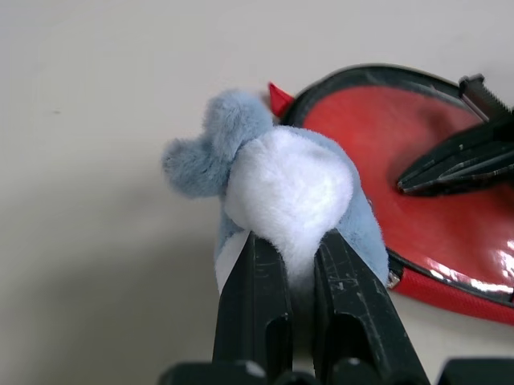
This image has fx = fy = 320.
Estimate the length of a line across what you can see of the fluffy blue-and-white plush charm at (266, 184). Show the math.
True size ≈ 5.5 cm
Edge pixels: (223, 91), (312, 284)
Size in pixels = √((312 - 223)² + (284 - 91)²) = 213 px
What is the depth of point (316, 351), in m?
0.068
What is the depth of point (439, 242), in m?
0.164
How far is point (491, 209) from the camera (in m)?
0.179
